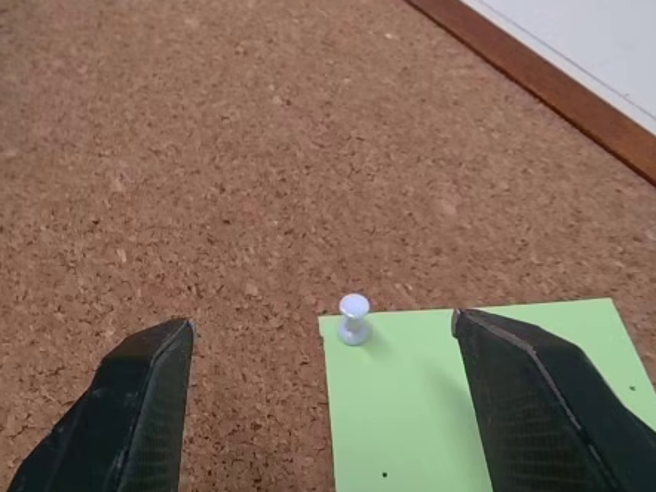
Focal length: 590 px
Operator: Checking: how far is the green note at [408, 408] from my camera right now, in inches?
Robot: 5.3 inches.
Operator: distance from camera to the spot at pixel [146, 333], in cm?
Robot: 9.9 centimetres.
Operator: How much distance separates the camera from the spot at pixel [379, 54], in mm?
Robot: 216 millimetres.
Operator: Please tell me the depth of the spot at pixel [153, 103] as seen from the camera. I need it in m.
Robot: 0.186 metres.
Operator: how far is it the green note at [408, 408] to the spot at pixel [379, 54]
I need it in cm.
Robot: 13.3 centimetres.
